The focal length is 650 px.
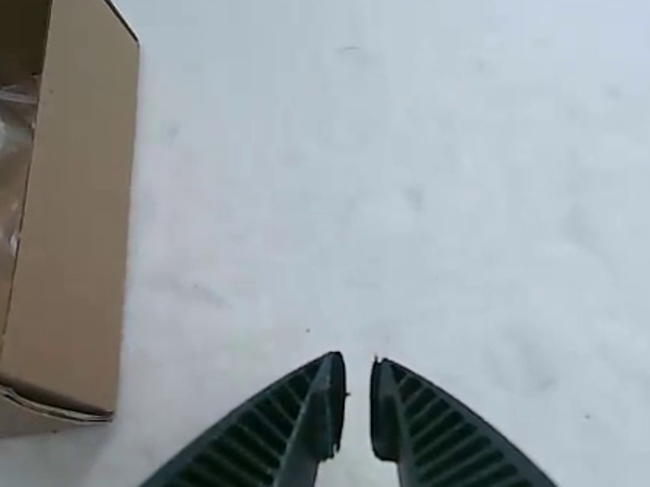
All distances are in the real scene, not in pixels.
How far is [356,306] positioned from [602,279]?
7.3cm

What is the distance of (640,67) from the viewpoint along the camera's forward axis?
21.1 cm

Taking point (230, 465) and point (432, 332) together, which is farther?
point (432, 332)

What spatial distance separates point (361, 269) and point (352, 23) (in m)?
0.10

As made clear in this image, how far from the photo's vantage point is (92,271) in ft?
0.68

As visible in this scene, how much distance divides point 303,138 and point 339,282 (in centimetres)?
5.8

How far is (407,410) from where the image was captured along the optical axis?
11.6cm

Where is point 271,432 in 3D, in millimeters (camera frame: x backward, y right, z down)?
(-110, -9, 32)

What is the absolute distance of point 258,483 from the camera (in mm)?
96

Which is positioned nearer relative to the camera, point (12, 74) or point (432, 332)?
point (432, 332)

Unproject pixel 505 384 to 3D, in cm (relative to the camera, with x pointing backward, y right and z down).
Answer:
(-17.8, 5.0, 3.9)

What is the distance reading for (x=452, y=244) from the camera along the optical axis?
7.93 inches

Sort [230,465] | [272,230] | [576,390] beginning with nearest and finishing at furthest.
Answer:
1. [230,465]
2. [576,390]
3. [272,230]

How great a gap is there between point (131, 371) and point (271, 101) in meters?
0.11

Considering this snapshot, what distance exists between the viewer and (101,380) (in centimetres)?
20.1

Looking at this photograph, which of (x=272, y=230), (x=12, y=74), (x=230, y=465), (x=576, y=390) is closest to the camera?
(x=230, y=465)

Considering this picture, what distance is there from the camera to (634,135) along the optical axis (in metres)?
0.20

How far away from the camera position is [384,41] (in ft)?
0.81

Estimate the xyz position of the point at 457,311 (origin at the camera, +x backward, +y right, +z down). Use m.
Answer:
(-0.191, 0.039, 0.020)

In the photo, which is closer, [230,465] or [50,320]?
[230,465]

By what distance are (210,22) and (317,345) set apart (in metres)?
0.15

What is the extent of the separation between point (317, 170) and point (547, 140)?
0.08 m

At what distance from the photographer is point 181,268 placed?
0.739 feet
